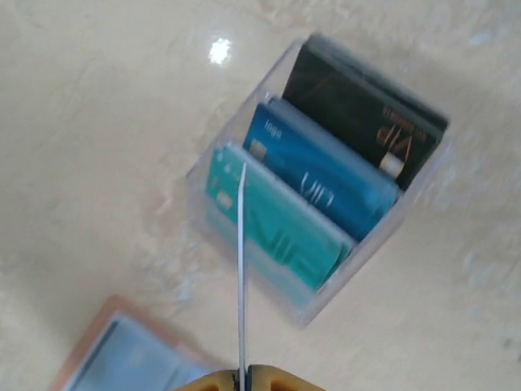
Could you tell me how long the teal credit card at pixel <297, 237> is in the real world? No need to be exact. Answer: 9 centimeters
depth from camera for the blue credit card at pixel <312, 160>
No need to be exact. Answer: 22 centimeters
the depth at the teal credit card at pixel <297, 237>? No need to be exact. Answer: 22 centimeters
